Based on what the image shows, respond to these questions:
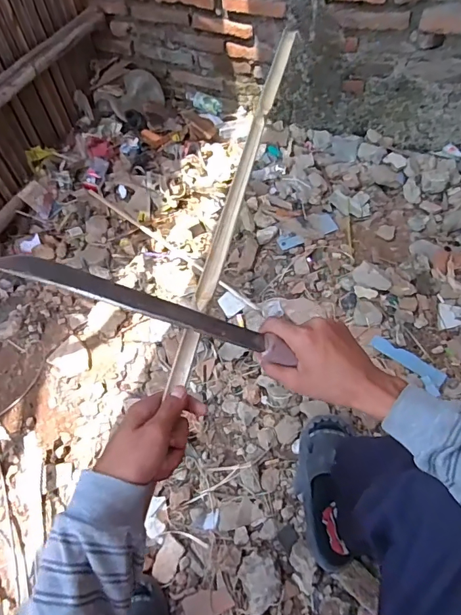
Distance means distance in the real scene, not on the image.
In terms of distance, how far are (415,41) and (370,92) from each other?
7.57 inches

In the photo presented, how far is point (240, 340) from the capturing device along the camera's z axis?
46.4 centimetres

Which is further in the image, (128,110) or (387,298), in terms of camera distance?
(128,110)

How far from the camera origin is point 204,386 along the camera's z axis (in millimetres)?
1109

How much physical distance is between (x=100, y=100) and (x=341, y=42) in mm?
882

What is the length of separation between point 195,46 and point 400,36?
0.709m

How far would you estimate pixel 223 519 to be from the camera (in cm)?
92.2

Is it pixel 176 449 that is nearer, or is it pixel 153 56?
pixel 176 449

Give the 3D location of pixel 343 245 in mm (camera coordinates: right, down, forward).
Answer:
(361, -199, 1351)

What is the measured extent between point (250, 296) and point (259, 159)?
0.593 m

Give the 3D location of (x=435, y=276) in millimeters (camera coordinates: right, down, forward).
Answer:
(593, -89, 1228)

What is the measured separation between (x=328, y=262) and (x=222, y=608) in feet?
3.042

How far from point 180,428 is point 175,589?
63.4 cm

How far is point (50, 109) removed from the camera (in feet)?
5.007

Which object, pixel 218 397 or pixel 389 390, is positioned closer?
pixel 389 390

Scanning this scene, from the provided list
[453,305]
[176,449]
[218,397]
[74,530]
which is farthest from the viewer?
[453,305]

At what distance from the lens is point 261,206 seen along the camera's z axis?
4.690 feet

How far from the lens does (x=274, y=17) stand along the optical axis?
1355 millimetres

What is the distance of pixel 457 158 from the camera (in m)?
1.495

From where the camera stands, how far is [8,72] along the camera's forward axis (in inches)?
50.43

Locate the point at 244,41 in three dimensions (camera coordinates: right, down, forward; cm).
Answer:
(4.9, -91.7, 146.0)

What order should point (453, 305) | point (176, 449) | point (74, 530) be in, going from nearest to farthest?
point (74, 530) → point (176, 449) → point (453, 305)

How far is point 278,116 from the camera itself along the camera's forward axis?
161.2cm
